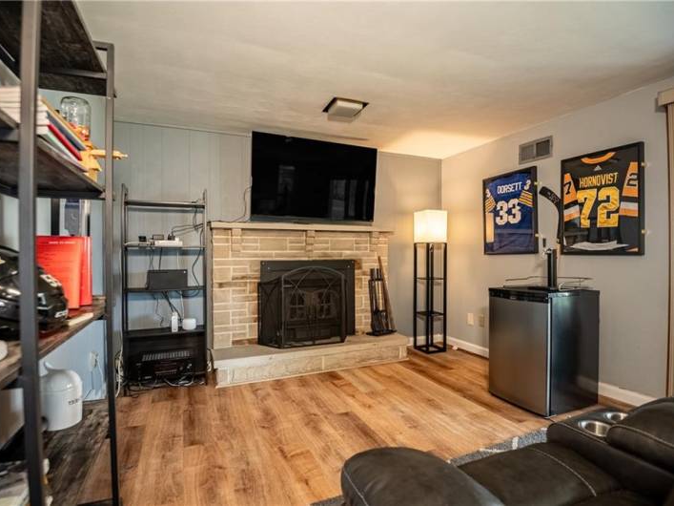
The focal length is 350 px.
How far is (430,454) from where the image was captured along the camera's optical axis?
2.76ft

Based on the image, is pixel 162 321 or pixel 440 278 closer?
pixel 162 321

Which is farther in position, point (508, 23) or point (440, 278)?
point (440, 278)

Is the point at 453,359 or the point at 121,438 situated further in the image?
the point at 453,359

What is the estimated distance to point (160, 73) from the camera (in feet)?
7.44

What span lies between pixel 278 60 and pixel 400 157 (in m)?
2.39

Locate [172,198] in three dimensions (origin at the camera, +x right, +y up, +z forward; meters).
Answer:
(-1.56, 0.52, 3.28)

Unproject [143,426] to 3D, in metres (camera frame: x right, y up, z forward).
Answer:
(-1.26, -1.12, 2.25)

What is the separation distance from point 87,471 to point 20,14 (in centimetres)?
144

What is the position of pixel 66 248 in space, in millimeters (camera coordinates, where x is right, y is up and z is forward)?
(-984, 16, 1259)

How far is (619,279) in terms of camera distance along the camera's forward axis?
8.64ft

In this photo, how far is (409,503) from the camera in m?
0.65

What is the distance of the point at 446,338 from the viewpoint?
4.23 m

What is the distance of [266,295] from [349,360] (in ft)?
3.38

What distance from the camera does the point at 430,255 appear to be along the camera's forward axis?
4.13 meters

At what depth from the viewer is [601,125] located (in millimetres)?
2753

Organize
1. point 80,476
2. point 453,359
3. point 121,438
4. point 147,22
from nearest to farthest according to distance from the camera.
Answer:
point 80,476 < point 147,22 < point 121,438 < point 453,359

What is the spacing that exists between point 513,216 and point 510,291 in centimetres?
116

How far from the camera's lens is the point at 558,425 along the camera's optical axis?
123cm

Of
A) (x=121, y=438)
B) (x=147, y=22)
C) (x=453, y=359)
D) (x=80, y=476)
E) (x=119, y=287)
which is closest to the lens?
(x=80, y=476)

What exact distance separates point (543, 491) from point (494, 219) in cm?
311

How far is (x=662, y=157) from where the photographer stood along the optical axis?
240cm

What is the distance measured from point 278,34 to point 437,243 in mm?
3087
